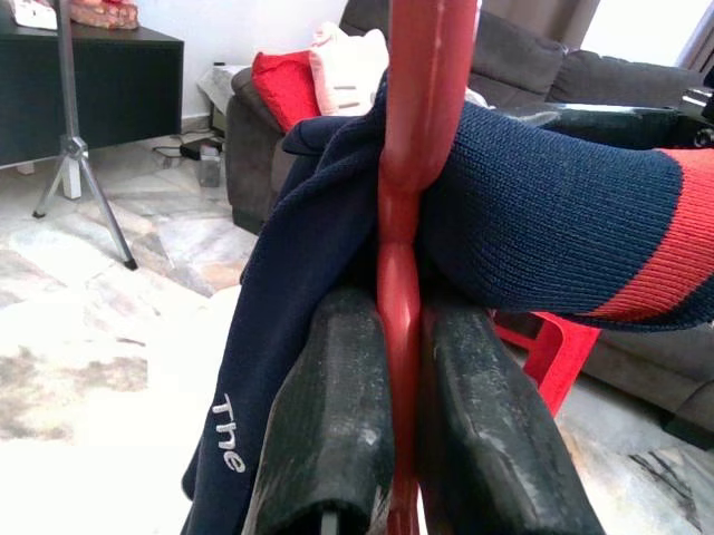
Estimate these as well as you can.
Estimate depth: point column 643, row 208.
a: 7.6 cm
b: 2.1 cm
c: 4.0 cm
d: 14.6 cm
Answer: a
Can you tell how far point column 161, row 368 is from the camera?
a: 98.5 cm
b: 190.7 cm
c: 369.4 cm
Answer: a
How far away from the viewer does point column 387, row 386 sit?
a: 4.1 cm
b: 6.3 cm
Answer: b
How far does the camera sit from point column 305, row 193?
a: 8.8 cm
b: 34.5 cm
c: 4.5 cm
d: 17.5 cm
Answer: a
